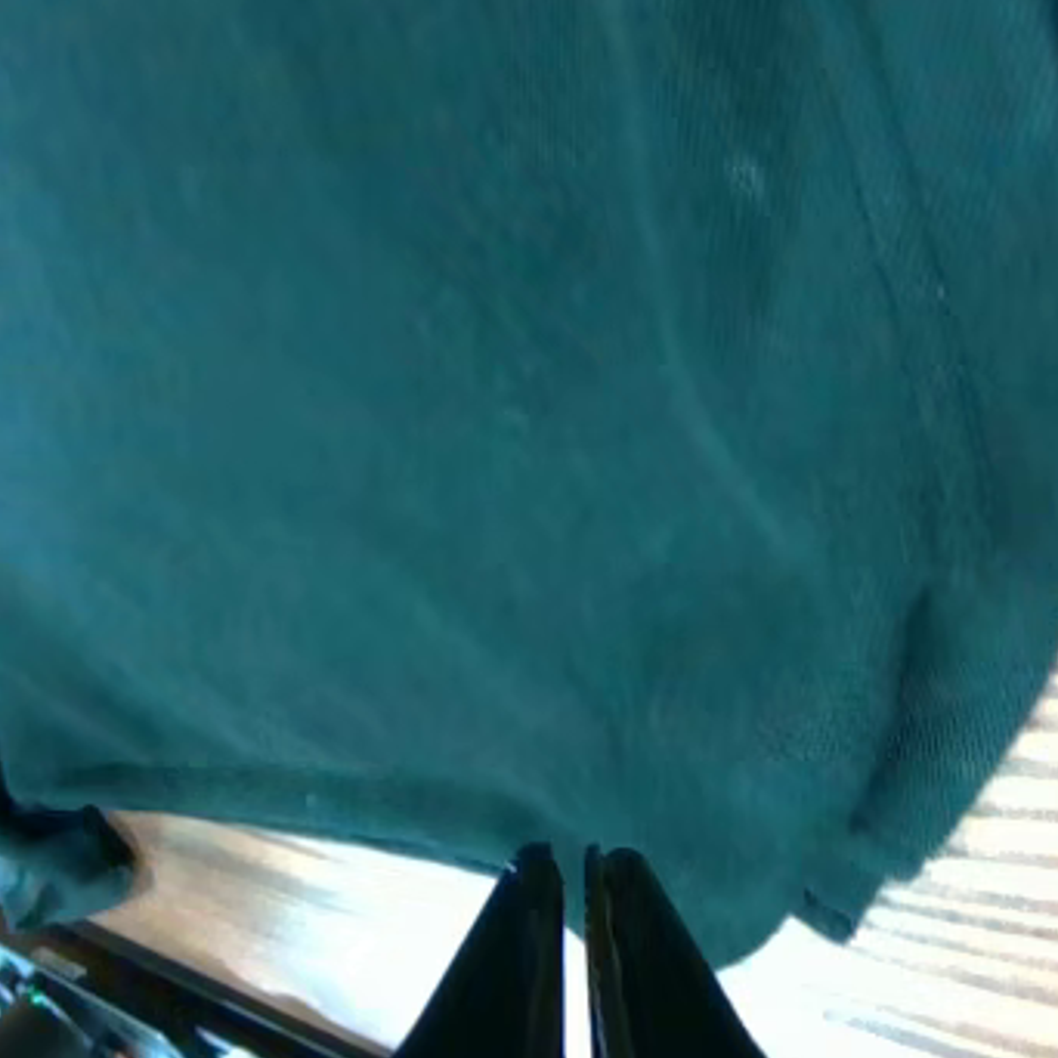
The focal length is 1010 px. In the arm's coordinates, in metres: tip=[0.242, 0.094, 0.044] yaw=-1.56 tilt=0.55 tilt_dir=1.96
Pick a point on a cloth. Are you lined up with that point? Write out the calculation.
Cloth: at (394, 391)
Going straight down, the gripper lands at: (800, 574)
Offset right in the picture ≈ -0.070 m
Offset up in the picture ≈ 0.008 m
Picture right, in the arm's axes = (cos(yaw), sin(yaw)) = (cos(-1.56), sin(-1.56)) = (0.011, -1.000)
Picture up, in the arm's axes = (-sin(yaw), cos(yaw)) = (1.000, 0.011)
Move = offset right · picture right + offset up · picture up = -0.070 · (0.011, -1.000) + 0.008 · (1.000, 0.011) = (0.007, 0.070) m
Target = tip + move = (0.242, 0.094) + (0.007, 0.070) = (0.249, 0.164) m
Length of the move = √(0.007² + 0.070²) = 0.070 m
Lined up (within 0.02 m)? 0.070 ≥ 0.02, so no
